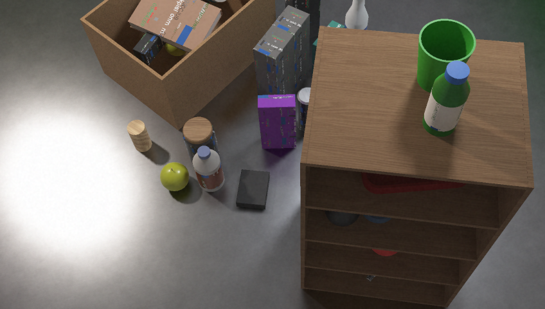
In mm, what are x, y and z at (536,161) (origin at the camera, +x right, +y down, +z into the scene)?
(662, 18, 1529)

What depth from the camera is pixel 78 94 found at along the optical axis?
1.693 m

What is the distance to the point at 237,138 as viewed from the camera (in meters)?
1.600

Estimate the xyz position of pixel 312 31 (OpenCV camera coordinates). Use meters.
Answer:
(0.114, -0.350, 1.736)

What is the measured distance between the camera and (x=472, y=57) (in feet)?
3.177

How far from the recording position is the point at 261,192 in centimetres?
149.3

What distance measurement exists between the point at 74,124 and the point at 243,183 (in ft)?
1.655

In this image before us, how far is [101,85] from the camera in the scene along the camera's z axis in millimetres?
1706

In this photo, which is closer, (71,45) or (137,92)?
(137,92)

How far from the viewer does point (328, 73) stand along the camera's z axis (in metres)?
0.964

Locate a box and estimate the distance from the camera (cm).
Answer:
[252,189], 149.7 cm

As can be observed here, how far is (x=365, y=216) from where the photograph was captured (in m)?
1.148

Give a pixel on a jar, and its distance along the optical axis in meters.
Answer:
(199, 136), 1.454 meters

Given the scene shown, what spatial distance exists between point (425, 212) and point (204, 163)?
59.9 centimetres

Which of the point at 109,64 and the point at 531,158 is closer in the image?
the point at 531,158

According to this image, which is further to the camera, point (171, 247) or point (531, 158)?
point (171, 247)

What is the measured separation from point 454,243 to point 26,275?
97.3cm

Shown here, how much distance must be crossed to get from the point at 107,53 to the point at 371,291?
88.8cm

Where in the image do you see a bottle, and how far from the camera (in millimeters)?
(447,100), 822 millimeters

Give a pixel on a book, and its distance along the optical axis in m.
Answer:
(177, 21), 1.545 m

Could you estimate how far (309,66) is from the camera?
170.8cm
